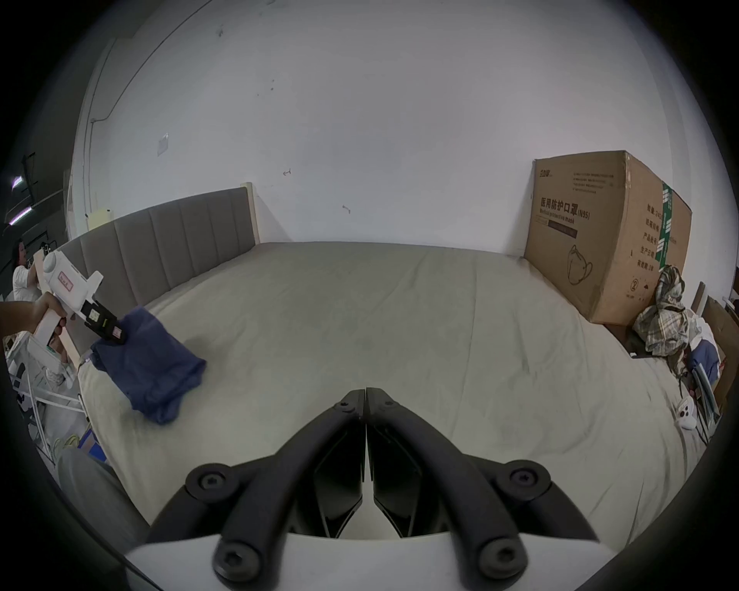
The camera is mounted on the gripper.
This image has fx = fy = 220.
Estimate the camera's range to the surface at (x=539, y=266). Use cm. 76.5cm
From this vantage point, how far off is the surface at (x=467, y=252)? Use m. 0.915m
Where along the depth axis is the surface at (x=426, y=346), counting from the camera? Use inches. 15.2in
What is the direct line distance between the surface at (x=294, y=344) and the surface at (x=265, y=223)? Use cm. 104.9cm
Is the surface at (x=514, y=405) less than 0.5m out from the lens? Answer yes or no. yes
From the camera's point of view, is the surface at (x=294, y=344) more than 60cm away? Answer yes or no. no
